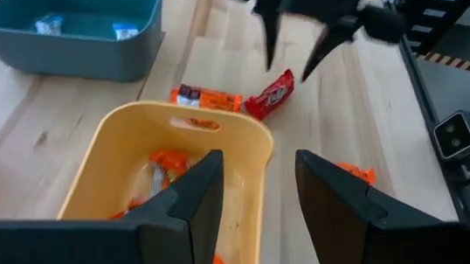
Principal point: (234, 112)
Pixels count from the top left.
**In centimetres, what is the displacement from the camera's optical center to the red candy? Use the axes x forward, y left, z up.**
(32.9, -3.2, 0.9)

